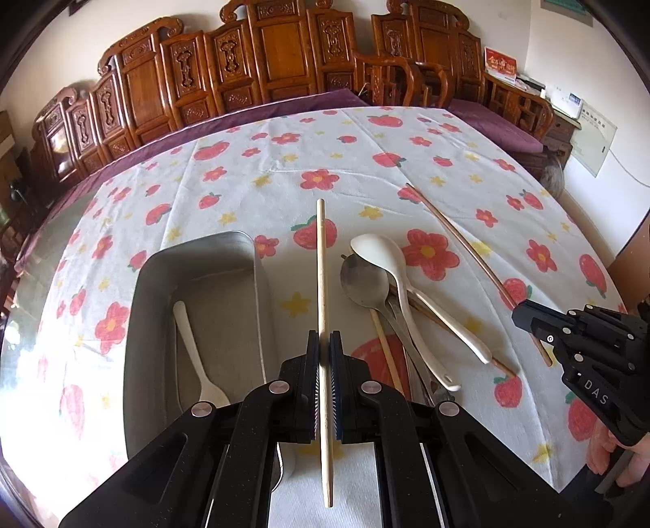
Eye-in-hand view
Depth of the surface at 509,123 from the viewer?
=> 0.800 m
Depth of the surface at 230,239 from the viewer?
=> 0.213 m
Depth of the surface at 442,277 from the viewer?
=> 0.235 m
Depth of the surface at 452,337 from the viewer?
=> 0.199 m
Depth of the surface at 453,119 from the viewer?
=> 0.504 m
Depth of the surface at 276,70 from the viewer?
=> 0.846 m
